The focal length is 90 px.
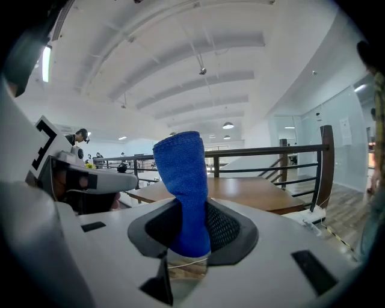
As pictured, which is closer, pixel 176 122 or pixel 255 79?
pixel 255 79

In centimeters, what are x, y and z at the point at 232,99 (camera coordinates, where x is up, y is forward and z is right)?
(271.2, 397.9, 195.5)

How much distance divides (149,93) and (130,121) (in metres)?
2.30

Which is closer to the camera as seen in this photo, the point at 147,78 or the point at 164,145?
the point at 164,145

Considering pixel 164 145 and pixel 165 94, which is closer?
pixel 164 145

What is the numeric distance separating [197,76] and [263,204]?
3.91 meters

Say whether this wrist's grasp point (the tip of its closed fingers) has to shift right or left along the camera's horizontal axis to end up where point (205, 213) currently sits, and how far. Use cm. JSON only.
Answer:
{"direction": "right", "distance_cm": 2.1}

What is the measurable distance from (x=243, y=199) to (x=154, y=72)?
139.56 inches

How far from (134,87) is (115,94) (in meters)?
0.90

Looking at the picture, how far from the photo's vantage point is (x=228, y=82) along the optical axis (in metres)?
2.90

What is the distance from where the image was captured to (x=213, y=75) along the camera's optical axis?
270.2cm

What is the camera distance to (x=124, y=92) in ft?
8.77

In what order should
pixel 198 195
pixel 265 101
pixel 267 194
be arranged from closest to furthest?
pixel 198 195
pixel 267 194
pixel 265 101

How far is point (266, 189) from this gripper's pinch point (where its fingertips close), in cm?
63.3

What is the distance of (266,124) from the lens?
2897 millimetres

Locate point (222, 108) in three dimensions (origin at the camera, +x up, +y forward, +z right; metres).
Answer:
(2.474, 4.659, 1.602)

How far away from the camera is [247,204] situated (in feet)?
1.20

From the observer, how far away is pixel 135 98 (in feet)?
11.17

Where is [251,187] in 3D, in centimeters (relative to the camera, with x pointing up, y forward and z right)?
(-24.5, 56.4, 41.6)

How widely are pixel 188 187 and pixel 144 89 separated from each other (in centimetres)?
440.8

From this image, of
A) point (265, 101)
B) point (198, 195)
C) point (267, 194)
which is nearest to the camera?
point (198, 195)

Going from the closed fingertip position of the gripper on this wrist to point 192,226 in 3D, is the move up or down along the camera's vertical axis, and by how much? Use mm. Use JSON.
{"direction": "down", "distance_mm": 33}

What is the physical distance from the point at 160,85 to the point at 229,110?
3.83 m

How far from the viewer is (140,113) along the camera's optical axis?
4382 millimetres

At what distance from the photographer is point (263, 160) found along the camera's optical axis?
1.96 meters

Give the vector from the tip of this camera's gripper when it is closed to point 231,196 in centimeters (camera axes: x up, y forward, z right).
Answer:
(-20.0, 37.3, 22.7)

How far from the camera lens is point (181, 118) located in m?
5.53
